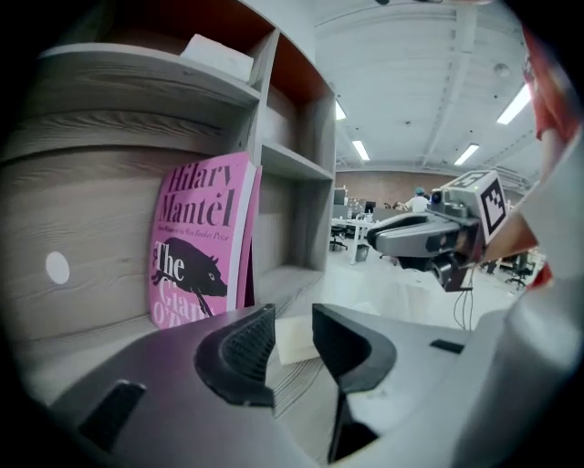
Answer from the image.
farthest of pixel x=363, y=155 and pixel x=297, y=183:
pixel x=363, y=155
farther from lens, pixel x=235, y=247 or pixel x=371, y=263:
pixel x=371, y=263
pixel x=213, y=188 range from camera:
13.0 cm
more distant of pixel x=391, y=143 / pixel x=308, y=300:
pixel x=391, y=143
